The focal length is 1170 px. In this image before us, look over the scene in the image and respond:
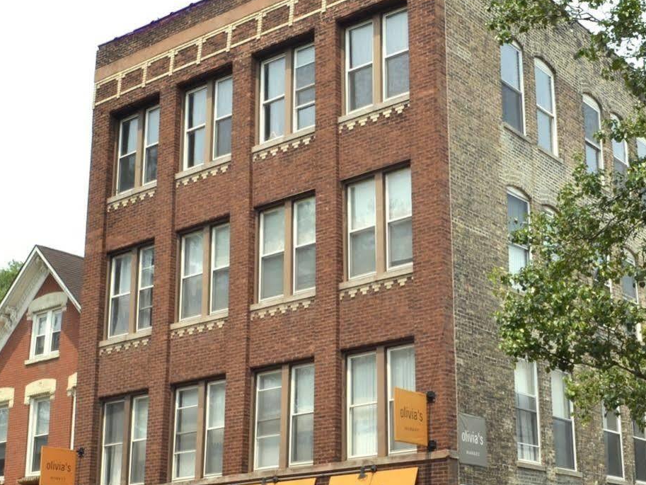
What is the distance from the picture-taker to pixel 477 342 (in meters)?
22.9

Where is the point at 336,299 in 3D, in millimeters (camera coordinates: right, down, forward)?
(284, 1177, 24129)

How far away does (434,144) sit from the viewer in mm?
23343

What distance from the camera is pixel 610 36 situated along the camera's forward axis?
51.6 ft

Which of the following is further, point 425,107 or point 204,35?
point 204,35

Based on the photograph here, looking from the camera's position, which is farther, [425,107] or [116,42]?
[116,42]

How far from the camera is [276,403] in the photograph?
82.0 feet

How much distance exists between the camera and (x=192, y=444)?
26.5 metres

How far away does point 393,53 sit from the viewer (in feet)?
81.8

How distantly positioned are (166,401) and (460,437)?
27.2 ft

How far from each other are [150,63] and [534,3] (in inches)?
603

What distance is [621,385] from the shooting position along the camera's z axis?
14895mm

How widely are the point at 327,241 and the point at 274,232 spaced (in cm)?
199

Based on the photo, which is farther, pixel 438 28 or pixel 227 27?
pixel 227 27

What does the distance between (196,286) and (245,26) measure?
20.3 feet

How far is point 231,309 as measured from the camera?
26.2 meters

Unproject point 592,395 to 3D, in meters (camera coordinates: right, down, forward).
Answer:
(3.63, 2.06, 15.49)

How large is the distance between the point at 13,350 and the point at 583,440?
55.1ft

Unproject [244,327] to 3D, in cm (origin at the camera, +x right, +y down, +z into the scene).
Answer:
(-169, 185, 2570)

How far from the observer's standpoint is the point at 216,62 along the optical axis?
28.4 metres

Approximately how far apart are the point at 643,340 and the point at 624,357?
2.38 feet
